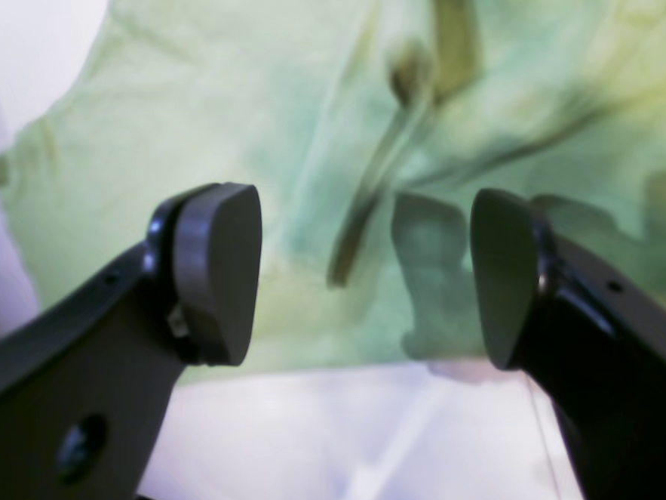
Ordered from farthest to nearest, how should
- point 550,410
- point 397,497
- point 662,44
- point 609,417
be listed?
1. point 397,497
2. point 550,410
3. point 662,44
4. point 609,417

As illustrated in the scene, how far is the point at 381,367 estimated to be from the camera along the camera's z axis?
226mm

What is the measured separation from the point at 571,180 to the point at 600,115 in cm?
2.3

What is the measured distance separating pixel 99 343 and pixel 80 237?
1.289 ft

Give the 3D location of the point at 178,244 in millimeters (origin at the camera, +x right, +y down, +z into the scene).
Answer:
(-30, -1, 83)

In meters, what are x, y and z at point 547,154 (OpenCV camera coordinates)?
(0.080, -0.036, 0.149)

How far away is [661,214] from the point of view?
0.434 ft

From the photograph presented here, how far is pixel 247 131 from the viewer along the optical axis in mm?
238

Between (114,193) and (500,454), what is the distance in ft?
1.08

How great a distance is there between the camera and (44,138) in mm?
394

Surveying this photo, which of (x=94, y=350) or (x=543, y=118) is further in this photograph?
(x=543, y=118)

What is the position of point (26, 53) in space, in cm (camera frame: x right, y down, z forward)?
(-26.3, -16.9, 37.4)

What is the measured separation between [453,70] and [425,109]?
1.8cm

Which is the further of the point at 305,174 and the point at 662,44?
the point at 305,174

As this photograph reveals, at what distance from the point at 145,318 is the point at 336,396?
0.636ft

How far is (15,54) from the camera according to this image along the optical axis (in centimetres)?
38.9

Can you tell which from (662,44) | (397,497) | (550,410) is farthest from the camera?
(397,497)

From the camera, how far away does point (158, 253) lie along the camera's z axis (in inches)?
3.27

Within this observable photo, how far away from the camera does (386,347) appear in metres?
0.22

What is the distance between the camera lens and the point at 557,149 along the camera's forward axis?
0.15m

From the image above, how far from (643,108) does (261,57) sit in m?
0.17

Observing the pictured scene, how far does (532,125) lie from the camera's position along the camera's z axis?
5.87 inches

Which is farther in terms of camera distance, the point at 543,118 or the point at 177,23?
the point at 177,23
